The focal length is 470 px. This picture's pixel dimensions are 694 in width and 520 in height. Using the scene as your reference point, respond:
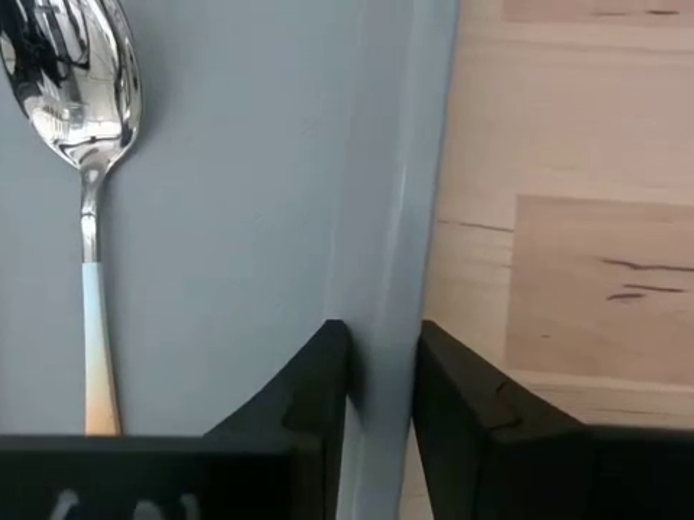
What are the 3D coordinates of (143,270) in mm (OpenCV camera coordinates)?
(-52, 3, 117)

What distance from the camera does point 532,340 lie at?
0.377 feet

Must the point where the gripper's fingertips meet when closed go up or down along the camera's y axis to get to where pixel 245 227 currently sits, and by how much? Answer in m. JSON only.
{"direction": "up", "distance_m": 0.027}

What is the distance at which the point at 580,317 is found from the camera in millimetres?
115

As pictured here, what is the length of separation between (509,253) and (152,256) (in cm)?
8.9

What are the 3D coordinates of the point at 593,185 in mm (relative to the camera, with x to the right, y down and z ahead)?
(58, -18, 114)

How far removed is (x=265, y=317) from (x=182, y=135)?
1.99 inches

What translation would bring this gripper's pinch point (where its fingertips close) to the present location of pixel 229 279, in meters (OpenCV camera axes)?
(-0.034, -0.014, 0.008)

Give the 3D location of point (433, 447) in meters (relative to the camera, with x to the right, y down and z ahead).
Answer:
(0.014, 0.031, 0.078)

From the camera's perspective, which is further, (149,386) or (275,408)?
(149,386)

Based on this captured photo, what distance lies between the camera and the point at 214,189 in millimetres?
117

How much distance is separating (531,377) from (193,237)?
0.09 metres

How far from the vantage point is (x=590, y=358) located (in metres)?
0.12

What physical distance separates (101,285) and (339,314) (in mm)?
61

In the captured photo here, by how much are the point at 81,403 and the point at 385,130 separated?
103 millimetres

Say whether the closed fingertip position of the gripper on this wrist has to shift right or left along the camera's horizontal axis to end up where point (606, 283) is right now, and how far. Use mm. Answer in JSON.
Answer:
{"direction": "right", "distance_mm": 57}

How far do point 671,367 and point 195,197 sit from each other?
0.12 m

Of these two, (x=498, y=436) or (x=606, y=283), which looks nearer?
(x=498, y=436)

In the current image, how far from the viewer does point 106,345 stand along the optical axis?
0.379 feet

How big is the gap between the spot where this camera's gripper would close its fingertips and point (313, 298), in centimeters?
1.8

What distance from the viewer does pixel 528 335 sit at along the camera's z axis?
0.12m

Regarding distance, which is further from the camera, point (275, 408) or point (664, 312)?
point (664, 312)

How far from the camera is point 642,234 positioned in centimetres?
11.4

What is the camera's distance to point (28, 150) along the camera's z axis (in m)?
0.12

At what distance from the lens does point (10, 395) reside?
11.7 centimetres
